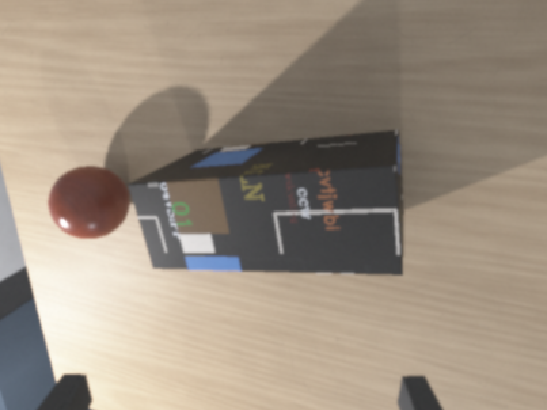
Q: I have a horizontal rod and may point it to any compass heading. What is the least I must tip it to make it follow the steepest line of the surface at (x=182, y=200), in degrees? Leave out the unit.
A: 0
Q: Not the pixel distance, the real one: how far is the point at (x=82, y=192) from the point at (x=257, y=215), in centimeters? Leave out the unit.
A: 17.4
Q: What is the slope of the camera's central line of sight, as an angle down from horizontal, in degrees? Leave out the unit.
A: 61
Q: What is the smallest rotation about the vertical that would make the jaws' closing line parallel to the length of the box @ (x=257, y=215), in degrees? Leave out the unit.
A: 10
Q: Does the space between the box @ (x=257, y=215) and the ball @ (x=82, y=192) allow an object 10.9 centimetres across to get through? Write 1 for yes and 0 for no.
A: 0
